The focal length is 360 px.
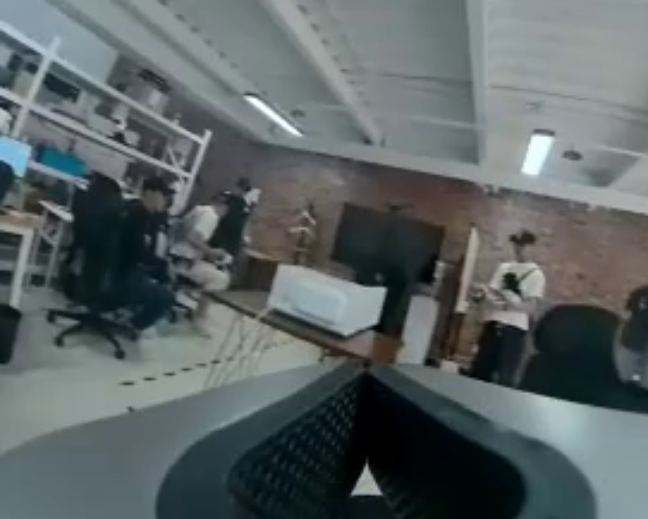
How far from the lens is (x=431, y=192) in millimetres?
4618

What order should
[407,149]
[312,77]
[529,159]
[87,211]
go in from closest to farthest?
[87,211] < [529,159] < [312,77] < [407,149]

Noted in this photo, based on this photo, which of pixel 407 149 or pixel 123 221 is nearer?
pixel 123 221

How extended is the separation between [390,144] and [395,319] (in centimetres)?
244.1

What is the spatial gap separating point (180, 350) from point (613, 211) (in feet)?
16.185

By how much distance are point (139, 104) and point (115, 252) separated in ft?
5.453

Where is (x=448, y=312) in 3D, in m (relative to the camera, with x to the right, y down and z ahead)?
(1.453, 0.660, 4.201)

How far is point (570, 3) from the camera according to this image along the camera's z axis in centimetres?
147.7

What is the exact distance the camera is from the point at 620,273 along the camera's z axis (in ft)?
11.778

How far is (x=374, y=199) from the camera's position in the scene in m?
4.922

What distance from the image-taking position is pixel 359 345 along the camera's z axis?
5.852ft

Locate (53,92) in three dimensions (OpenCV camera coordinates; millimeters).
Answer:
(-2998, -1640, 3250)

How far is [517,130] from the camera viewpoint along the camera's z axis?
339.1 centimetres

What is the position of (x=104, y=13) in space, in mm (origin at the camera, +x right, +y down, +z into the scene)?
(-2289, -2297, 2840)

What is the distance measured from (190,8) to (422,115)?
276.0cm

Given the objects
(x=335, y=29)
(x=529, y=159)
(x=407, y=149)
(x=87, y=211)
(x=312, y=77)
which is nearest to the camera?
(x=87, y=211)

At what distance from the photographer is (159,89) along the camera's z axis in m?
3.236

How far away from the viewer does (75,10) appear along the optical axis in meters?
2.679

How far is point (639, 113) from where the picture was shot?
2.231 meters

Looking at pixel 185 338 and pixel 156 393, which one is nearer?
pixel 156 393

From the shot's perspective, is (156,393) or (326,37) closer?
(156,393)

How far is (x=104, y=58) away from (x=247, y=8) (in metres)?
2.345

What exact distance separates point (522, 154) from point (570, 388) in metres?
3.875
